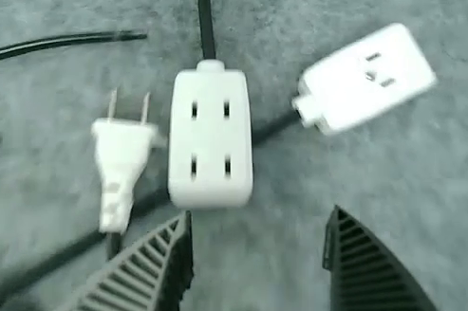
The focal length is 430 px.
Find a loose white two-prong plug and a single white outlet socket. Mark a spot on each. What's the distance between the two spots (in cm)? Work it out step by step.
Loose white two-prong plug: at (120, 154), depth ≈ 15.7 cm
Single white outlet socket: at (366, 80), depth ≈ 17.7 cm
Offset in the image plane ≈ 10.1 cm
Depth offset = 17.7 − 15.7 = 2.0 cm
Straight-line distance = √(offset in the image plane² + depth offset²) = √(10.1² + 2.0²) = 10.3 cm
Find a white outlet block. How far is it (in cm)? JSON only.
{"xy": [210, 139], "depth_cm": 15.5}
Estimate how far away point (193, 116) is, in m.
0.159
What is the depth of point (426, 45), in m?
0.210
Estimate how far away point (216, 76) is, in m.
0.165
